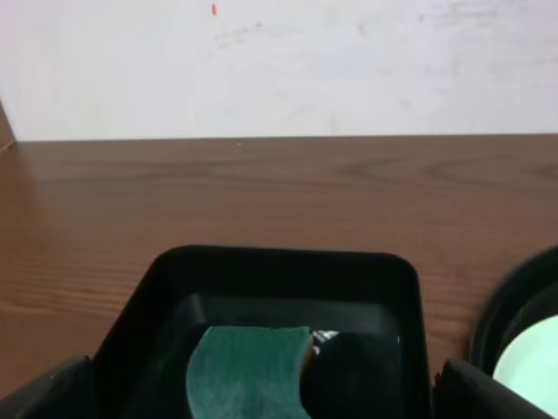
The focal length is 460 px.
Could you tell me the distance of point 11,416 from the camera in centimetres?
6.6

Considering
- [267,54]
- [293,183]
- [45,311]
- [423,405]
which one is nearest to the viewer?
[423,405]

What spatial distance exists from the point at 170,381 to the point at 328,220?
0.695ft

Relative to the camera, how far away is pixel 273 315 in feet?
1.09

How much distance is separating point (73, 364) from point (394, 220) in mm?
370

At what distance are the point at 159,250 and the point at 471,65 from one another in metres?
0.40

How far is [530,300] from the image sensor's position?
32.2 cm

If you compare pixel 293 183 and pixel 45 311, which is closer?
pixel 45 311

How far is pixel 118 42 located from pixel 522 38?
47.5 centimetres

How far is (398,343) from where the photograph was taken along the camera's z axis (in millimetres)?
302

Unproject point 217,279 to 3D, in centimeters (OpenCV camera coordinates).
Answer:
(-4.9, 5.4, 35.5)

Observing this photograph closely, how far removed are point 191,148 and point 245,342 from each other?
381mm

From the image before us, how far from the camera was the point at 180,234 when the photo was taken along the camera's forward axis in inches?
17.18

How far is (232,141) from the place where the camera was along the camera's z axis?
620 millimetres

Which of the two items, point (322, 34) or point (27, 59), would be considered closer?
point (322, 34)

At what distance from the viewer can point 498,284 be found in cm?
34.3

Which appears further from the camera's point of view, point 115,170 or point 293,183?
point 115,170

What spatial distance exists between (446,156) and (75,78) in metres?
0.49

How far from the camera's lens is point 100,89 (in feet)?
2.01

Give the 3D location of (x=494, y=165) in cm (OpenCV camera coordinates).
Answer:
(23.3, -4.8, 50.2)

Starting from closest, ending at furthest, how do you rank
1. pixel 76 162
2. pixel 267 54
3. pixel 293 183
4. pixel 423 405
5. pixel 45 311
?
1. pixel 423 405
2. pixel 45 311
3. pixel 293 183
4. pixel 267 54
5. pixel 76 162

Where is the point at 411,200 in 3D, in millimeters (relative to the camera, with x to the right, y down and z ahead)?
(129, -9, 453)

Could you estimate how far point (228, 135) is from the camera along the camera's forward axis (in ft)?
2.03
